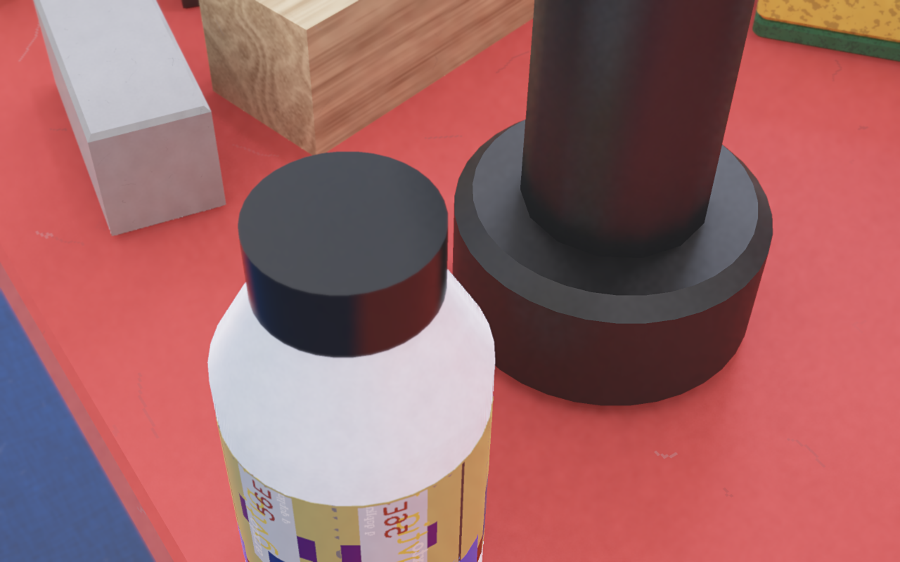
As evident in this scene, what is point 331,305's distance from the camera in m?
0.165

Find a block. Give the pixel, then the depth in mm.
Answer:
[133,110], 289 mm

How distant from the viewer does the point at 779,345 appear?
11.21 inches

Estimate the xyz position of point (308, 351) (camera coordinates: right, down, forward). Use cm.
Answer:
(-2.0, 1.0, 17.3)

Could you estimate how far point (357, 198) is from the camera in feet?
0.580

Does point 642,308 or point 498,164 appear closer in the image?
point 642,308

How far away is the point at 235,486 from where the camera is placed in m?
0.201

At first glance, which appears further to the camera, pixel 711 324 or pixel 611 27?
pixel 711 324

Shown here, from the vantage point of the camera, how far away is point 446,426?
0.600 feet

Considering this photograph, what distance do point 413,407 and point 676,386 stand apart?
10.3cm

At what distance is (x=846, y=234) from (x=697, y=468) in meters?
0.087

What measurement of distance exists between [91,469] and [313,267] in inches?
39.12

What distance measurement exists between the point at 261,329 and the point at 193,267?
127 mm

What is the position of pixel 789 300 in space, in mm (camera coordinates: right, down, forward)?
(82, 5, 295)

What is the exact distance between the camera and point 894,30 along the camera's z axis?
1.166ft

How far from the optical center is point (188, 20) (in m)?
0.372

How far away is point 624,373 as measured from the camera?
0.259 m

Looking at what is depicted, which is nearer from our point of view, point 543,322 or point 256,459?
point 256,459
